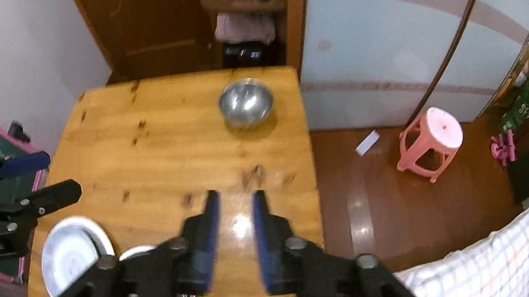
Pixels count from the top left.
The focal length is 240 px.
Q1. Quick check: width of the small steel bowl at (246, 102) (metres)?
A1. 0.108 m.

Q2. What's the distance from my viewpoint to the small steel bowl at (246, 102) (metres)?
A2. 0.494 m.

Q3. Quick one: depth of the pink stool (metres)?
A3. 0.843 m.

